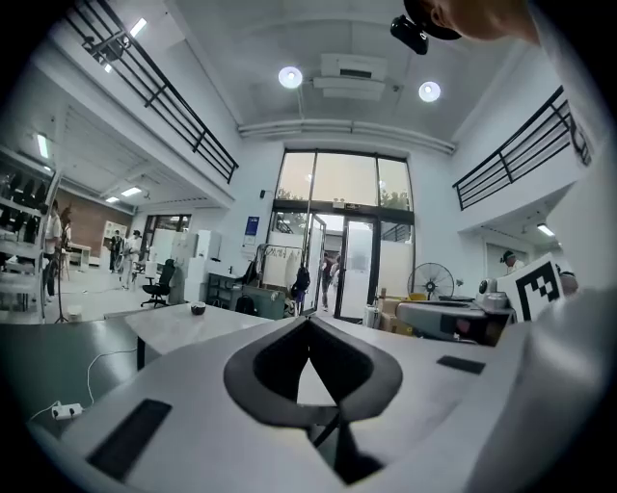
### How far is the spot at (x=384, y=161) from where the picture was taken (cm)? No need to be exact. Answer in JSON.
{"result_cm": 358}

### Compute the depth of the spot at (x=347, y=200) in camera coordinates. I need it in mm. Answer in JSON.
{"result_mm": 3447}

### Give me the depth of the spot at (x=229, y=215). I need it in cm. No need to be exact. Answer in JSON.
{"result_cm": 338}

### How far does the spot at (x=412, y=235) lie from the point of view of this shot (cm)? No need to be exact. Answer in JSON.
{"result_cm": 313}

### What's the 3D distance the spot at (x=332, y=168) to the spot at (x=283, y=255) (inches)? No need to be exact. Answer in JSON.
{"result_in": 106}

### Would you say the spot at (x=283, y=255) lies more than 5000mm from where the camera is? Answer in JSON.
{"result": false}

